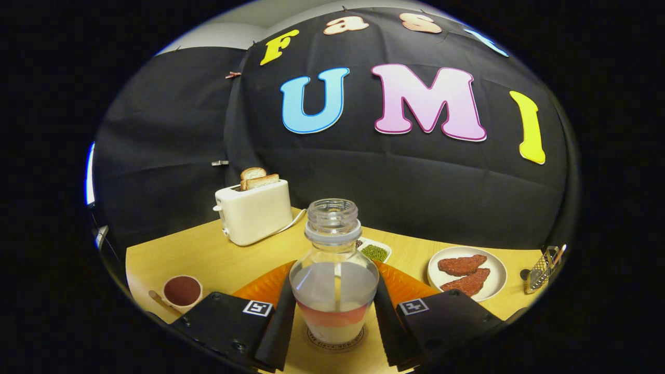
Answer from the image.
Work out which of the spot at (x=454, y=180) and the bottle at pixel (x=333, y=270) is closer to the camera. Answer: the bottle at pixel (x=333, y=270)
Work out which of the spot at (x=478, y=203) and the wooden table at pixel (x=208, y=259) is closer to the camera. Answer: the wooden table at pixel (x=208, y=259)
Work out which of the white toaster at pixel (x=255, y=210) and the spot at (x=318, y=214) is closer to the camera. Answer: the spot at (x=318, y=214)
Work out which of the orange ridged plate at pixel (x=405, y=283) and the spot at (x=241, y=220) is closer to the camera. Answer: the orange ridged plate at pixel (x=405, y=283)
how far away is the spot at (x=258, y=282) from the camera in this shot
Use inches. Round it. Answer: 4 in
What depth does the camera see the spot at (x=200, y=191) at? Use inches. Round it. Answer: 32 in
